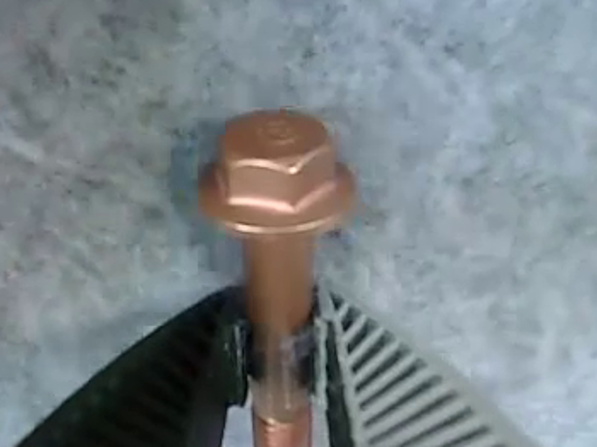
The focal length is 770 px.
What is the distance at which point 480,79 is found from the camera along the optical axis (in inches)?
4.50

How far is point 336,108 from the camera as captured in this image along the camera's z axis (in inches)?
4.48

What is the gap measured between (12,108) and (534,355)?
10.1 centimetres

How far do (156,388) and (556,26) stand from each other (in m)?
0.076

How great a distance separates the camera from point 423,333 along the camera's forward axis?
0.456 feet

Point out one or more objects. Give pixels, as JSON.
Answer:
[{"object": "copper bolt", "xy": [273, 191]}]

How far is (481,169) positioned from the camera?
0.123 m

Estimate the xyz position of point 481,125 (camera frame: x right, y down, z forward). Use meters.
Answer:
(0.028, -0.015, 0.119)

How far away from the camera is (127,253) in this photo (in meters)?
0.122

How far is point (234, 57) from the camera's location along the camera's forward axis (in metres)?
0.108

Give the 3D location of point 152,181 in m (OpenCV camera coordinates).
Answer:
(-0.022, -0.006, 0.116)

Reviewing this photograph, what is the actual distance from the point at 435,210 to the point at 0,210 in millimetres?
68

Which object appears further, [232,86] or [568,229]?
[568,229]

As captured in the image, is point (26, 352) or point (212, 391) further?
point (26, 352)

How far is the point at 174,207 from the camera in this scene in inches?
4.69

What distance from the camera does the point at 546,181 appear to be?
126mm
